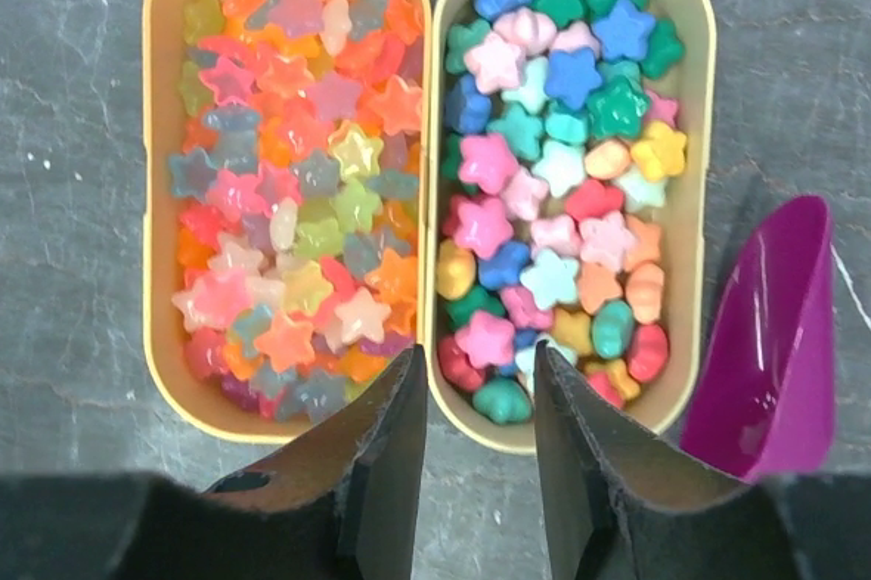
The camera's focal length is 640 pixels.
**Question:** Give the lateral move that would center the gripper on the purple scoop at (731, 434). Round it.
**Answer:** right: 10 centimetres

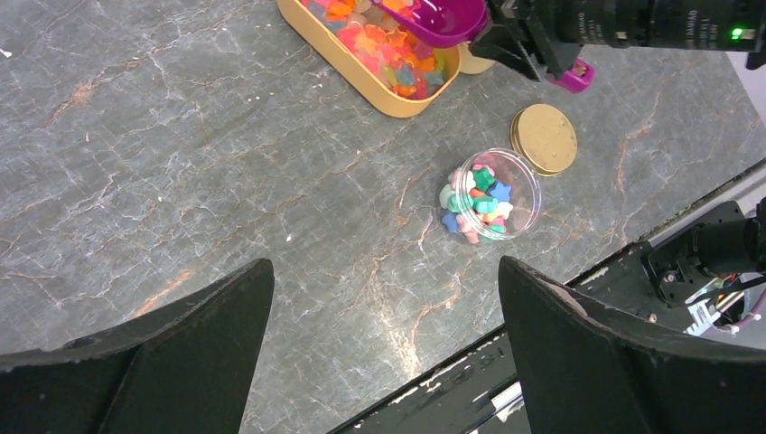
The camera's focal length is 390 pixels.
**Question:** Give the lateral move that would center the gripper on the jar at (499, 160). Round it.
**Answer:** right: 11 centimetres

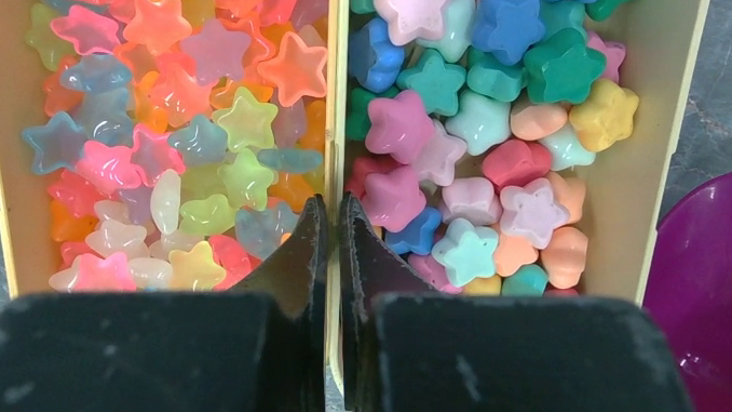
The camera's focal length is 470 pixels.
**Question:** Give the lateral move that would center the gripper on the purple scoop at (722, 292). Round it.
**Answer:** right: 13 centimetres

